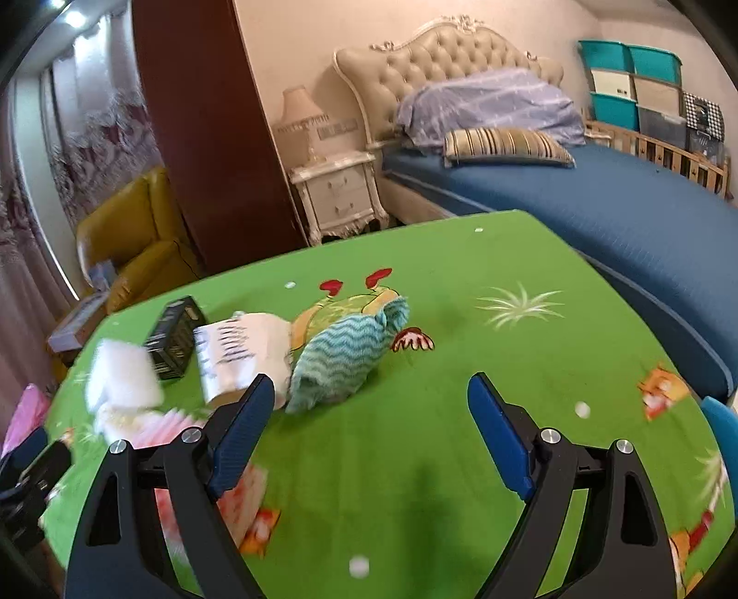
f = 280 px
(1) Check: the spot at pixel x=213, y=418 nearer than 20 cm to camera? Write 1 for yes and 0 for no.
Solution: 1
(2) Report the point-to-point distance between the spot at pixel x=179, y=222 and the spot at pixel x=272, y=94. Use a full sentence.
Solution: The vector from the spot at pixel x=179, y=222 to the spot at pixel x=272, y=94 has a length of 93.6 cm.
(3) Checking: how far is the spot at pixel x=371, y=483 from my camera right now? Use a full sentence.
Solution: In camera coordinates, the spot at pixel x=371, y=483 has a depth of 12.7 cm.
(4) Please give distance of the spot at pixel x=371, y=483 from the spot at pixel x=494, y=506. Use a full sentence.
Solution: Going straight from the spot at pixel x=371, y=483 to the spot at pixel x=494, y=506 covers 6.4 cm.
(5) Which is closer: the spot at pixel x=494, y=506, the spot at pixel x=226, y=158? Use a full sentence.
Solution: Of the two, the spot at pixel x=494, y=506 and the spot at pixel x=226, y=158, the one nearest the camera is the spot at pixel x=494, y=506.
